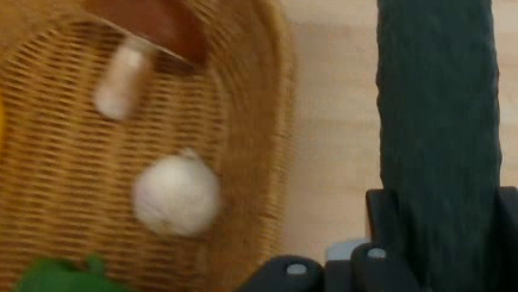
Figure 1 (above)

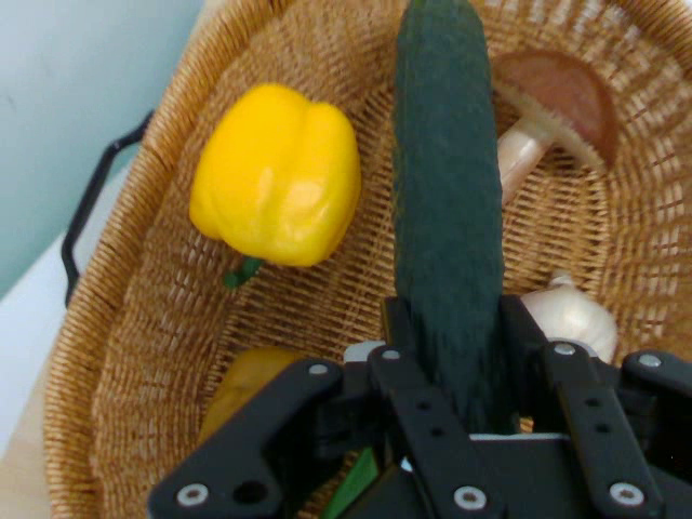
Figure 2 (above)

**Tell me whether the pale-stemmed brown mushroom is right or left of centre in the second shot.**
Right.

